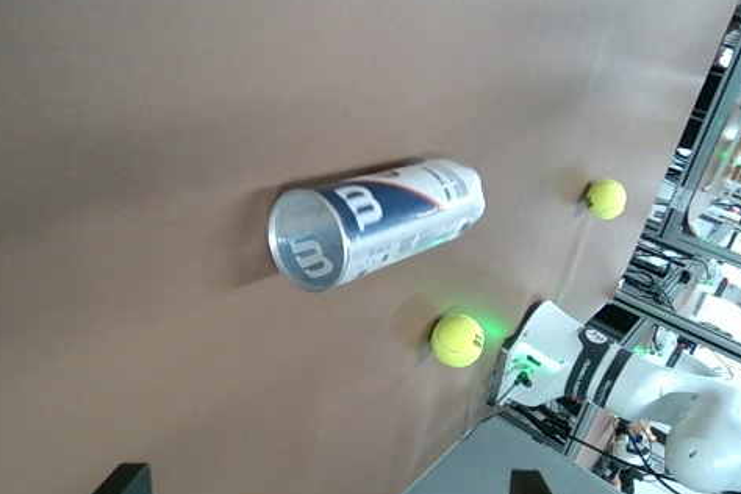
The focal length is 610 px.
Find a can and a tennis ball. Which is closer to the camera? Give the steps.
Can: pixel (338, 232), depth ≈ 42.1 cm
Tennis ball: pixel (455, 338), depth ≈ 74.8 cm
Compare the depths: 42.1 < 74.8
Closer: can
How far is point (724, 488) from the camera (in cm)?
88.2
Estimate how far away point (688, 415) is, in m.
0.956
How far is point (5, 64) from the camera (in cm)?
26.5
